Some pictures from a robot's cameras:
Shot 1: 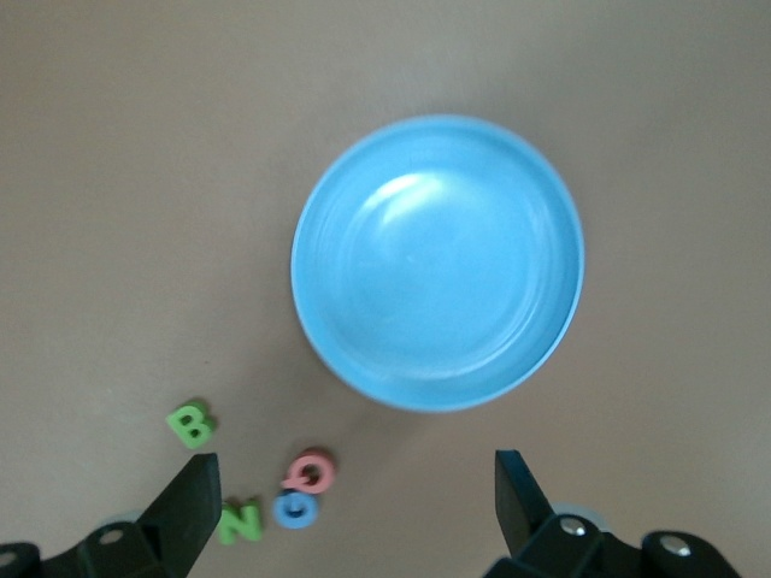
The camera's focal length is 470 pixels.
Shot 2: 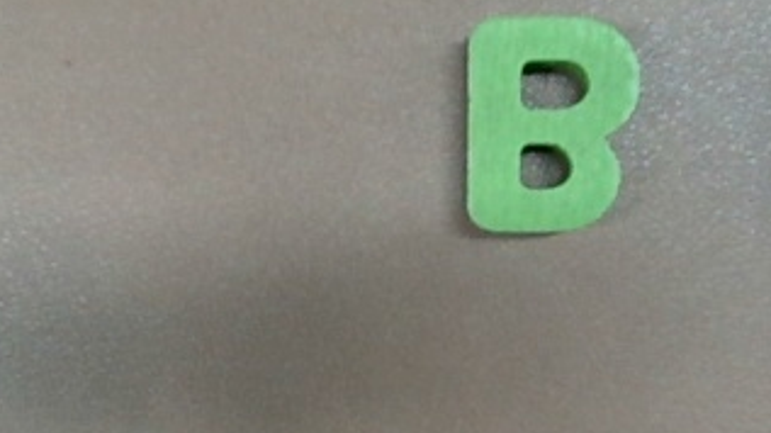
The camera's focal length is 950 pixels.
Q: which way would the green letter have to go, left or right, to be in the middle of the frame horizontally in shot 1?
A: right
